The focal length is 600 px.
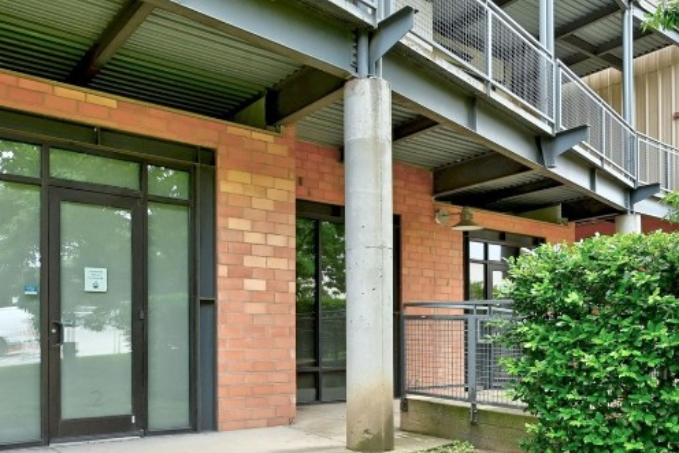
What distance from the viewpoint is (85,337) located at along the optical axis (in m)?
6.06

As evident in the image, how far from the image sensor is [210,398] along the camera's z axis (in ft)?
21.9

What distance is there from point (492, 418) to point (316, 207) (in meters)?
4.42

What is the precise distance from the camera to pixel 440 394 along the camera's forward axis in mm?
6334

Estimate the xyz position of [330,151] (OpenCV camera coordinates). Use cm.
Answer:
(-15, -101, 922)

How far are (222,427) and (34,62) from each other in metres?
4.19

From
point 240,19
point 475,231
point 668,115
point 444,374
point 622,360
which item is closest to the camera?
point 622,360

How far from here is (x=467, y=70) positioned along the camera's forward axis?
24.0 ft

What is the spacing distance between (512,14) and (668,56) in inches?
185

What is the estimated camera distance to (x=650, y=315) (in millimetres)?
4026

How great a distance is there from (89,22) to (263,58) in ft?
5.47

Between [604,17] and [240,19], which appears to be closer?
[240,19]

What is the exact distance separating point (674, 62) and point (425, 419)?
37.7 ft

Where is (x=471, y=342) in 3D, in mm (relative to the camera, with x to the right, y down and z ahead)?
(1334, 1222, 6030)

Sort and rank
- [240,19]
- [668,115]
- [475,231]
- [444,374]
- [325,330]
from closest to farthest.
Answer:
[240,19]
[444,374]
[325,330]
[475,231]
[668,115]

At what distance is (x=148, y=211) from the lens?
6719 mm

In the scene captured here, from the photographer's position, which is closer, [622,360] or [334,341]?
[622,360]

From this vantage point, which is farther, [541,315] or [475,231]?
[475,231]

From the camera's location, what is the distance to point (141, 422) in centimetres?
622

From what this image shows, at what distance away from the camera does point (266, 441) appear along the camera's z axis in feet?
19.6

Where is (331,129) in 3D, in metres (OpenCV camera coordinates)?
(-0.12, -1.23, 8.56)

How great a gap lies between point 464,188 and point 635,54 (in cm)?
679

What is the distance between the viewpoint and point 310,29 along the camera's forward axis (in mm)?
5866
